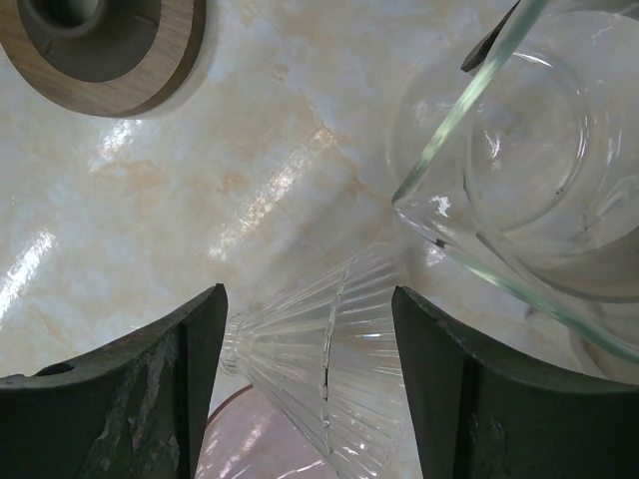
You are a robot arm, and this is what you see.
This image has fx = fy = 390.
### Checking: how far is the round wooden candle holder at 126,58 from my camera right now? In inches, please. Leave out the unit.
6.8

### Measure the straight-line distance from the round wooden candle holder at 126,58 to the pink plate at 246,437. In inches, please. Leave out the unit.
8.3

